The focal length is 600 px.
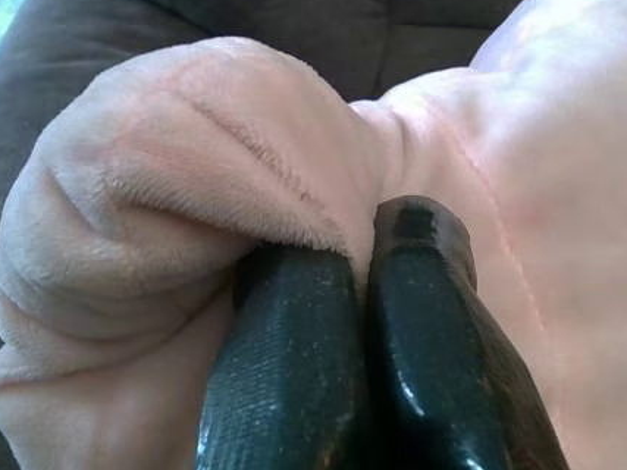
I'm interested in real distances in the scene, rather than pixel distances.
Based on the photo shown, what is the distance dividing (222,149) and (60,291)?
0.096ft

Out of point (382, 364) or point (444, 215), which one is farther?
point (444, 215)

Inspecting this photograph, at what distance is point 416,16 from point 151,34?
0.241m

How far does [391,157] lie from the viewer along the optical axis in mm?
112

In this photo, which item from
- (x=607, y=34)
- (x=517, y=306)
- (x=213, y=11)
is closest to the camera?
(x=517, y=306)

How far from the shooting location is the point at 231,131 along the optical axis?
0.073m

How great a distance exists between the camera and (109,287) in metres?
0.076

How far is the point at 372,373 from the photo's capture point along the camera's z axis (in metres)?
0.067

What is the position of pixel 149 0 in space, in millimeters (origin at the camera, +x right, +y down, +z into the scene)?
(-148, -211, 515)

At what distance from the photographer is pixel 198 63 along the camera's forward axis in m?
0.077

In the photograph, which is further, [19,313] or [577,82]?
[577,82]

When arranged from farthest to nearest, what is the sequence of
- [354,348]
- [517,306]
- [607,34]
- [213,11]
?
[213,11], [607,34], [517,306], [354,348]

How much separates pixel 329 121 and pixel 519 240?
0.167 ft

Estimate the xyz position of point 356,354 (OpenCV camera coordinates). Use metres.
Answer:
(0.004, 0.012, 0.061)

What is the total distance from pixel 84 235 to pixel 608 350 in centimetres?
8.9

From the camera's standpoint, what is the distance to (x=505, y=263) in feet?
0.368

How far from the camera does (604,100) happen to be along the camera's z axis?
0.138 m

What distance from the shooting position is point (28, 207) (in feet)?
0.249

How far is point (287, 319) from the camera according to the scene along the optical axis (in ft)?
0.206

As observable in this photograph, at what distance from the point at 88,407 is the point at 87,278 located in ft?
0.102

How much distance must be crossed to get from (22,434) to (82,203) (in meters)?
0.048

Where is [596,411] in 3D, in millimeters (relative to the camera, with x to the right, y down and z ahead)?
(47, 29, 100)

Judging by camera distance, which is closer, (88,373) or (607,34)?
(88,373)
